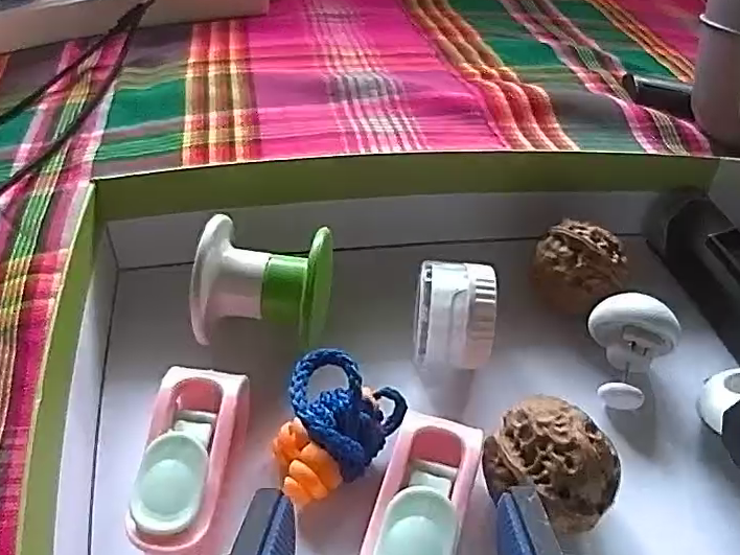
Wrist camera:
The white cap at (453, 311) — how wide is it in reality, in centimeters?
1.9 cm
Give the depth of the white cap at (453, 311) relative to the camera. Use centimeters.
15.4 cm
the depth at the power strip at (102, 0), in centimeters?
29.8 cm
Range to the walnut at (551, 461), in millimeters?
127 mm
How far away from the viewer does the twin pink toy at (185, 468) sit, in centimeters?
12.2 cm
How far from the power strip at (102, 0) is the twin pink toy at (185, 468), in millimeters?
304 mm
